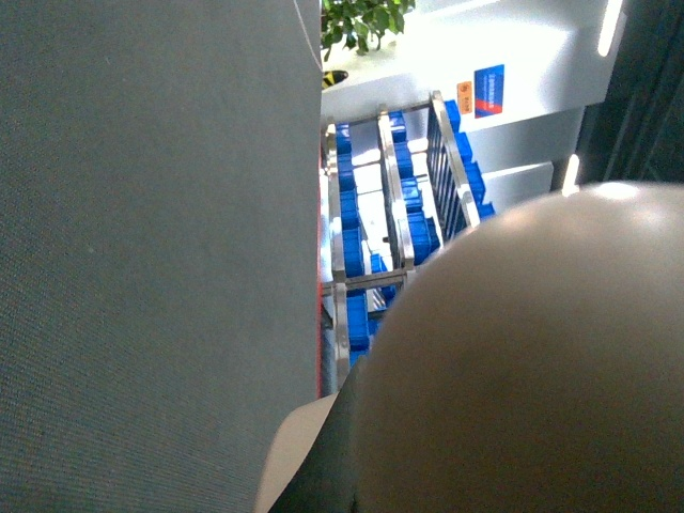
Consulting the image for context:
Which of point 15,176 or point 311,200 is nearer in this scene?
point 15,176

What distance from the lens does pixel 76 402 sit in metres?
0.224

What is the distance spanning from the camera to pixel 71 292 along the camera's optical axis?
231 mm

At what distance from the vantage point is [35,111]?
0.211 m

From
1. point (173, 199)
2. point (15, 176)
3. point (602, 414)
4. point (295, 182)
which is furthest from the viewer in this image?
point (295, 182)

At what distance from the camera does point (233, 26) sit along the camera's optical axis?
566 millimetres

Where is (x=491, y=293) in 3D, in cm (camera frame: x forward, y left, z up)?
(6.4, -2.1, -0.4)

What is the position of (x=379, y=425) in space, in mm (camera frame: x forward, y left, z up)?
(71, -5, -27)

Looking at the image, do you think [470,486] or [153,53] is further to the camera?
[153,53]

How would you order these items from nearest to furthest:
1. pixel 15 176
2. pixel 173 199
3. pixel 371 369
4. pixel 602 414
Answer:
1. pixel 602 414
2. pixel 371 369
3. pixel 15 176
4. pixel 173 199

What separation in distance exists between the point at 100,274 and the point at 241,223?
9.46 inches

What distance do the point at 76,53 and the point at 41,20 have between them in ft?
0.080

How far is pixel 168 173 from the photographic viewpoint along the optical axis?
35.1 cm

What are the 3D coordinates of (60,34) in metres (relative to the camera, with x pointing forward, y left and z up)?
(0.257, 0.176, 0.140)

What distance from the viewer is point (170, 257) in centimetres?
33.3

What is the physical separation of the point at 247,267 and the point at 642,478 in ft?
1.517

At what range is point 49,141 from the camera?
232 millimetres

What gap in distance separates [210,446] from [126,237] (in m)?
0.182

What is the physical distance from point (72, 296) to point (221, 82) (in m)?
0.350

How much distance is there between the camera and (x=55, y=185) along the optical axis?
23.1 centimetres

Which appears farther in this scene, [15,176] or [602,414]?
[15,176]

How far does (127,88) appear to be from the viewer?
0.313 metres

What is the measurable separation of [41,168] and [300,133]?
670mm
